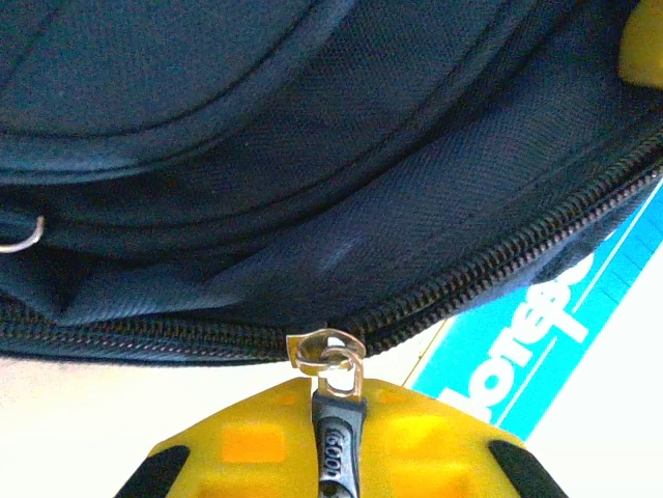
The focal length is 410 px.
> If I'm looking through this camera, how far away is pixel (143, 331)?
(A) 0.18 metres (B) 0.05 metres (C) 0.10 metres
(C)
> the depth at pixel (565, 110)?
(A) 0.10 metres (B) 0.06 metres
(A)
> Estimate how far from the lens pixel (647, 142) is.
(A) 0.03 metres (B) 0.11 metres (C) 0.06 metres
(B)
> Which is closer to where the photo was taken from, pixel (388, 160) or pixel (244, 460)?
(A) pixel (244, 460) (B) pixel (388, 160)
(A)
